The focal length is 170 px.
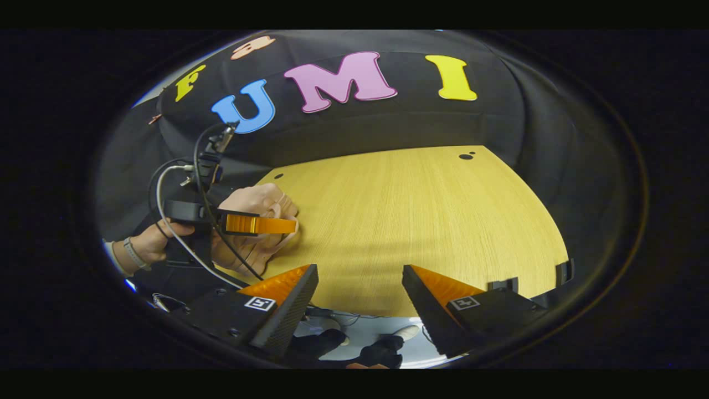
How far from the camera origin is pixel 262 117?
1.840 ft

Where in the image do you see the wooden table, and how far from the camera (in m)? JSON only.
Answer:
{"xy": [420, 221], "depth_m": 0.365}

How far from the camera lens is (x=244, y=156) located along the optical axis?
72.4 centimetres

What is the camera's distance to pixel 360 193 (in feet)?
1.677

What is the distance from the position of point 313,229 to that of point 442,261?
1.098 ft

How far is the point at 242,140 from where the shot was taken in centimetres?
64.4

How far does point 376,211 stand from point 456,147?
545mm

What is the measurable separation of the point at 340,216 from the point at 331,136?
0.463m

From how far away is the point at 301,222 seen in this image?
48.3cm

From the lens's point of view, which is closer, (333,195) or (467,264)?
(467,264)

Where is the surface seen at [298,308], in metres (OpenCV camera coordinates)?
(-0.038, 0.074, 0.090)

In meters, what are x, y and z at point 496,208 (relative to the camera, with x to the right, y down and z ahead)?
(0.371, -0.014, 0.312)

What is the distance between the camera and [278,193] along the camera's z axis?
0.425m

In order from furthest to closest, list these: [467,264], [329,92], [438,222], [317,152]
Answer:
[317,152] > [329,92] > [438,222] > [467,264]

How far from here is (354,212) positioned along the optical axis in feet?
1.484

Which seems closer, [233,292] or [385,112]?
[233,292]

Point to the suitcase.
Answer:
(261, 202)

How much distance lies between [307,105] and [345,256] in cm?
65.8

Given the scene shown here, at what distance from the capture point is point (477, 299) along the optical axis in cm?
6.3
